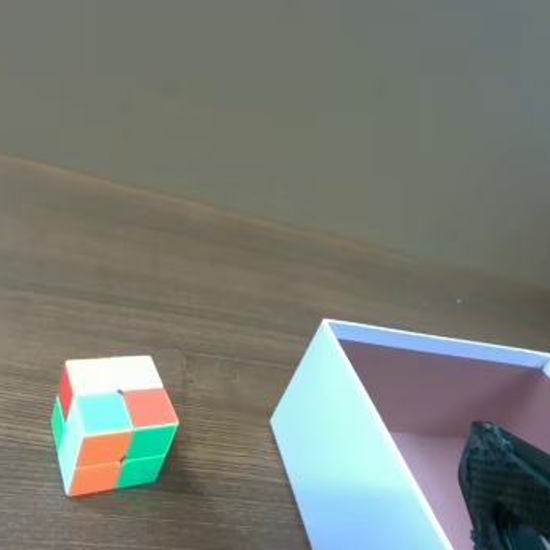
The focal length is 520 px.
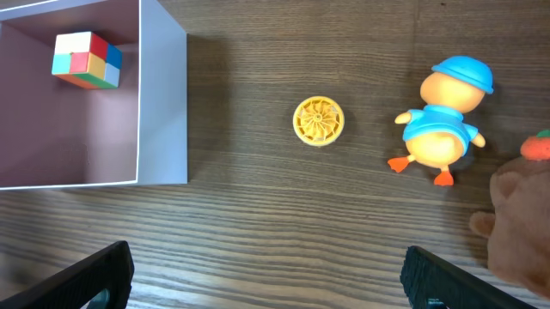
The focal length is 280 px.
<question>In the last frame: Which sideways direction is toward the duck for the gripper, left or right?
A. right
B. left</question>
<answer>A</answer>
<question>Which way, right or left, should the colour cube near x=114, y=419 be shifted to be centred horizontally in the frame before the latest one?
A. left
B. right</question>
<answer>B</answer>
